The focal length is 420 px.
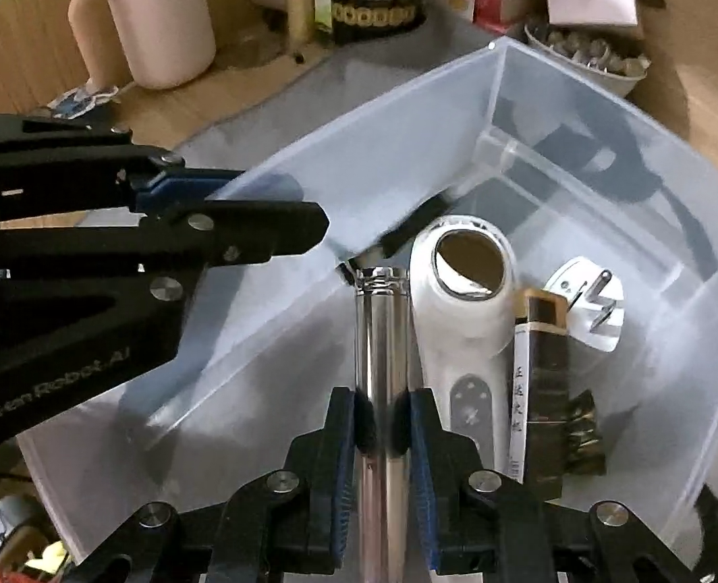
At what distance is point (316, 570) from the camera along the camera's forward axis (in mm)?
62

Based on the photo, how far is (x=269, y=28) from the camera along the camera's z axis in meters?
0.373

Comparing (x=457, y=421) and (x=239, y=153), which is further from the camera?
(x=239, y=153)

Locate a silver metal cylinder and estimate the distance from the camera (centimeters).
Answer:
[383,367], 11.4 centimeters

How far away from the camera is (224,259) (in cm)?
10.9

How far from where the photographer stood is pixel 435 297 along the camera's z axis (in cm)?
14.4

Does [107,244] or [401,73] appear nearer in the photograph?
[107,244]

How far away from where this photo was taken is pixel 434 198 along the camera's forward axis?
8.57 inches

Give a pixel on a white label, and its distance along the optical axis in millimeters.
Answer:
(519,393), 124 millimeters

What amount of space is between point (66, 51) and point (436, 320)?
1.267 feet

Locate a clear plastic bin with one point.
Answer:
[456,124]

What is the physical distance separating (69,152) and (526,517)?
146 millimetres

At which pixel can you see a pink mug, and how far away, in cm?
(152, 3), 24.2 cm

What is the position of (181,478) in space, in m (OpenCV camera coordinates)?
(-0.072, 0.074, 0.145)

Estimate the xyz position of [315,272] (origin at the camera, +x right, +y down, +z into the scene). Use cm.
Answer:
(-2.0, -0.9, 19.3)

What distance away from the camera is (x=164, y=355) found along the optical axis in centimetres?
8.2

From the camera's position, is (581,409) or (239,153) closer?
(581,409)

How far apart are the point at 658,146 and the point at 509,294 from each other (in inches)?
4.22

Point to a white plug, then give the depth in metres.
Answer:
(588, 299), 0.144 metres

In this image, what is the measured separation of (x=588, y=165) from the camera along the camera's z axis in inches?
7.38

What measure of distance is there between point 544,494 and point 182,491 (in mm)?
135

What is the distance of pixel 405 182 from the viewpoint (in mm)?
196
